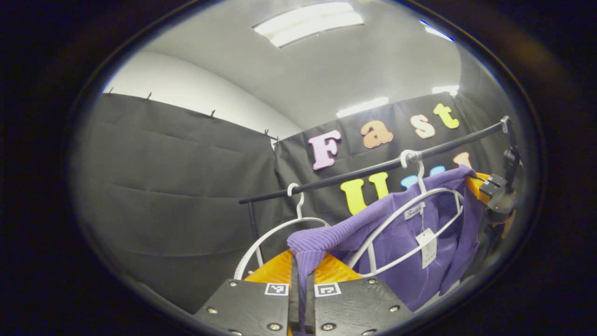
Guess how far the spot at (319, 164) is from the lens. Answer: 111.5 centimeters.
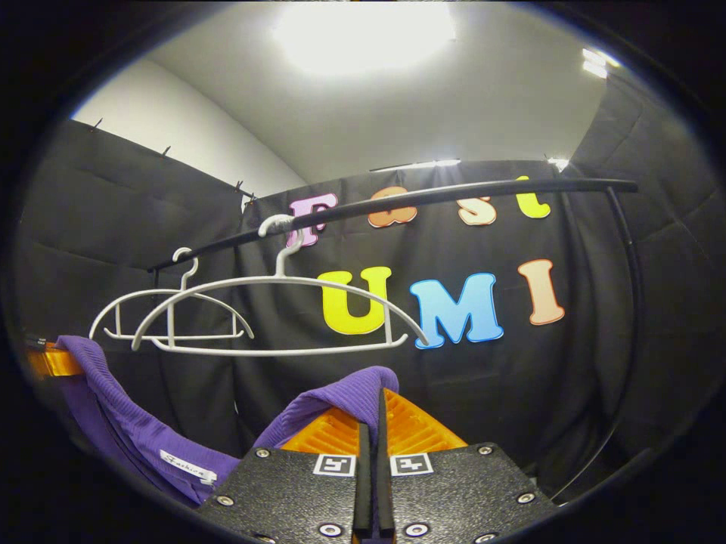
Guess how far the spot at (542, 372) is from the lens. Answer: 66.5 centimeters.
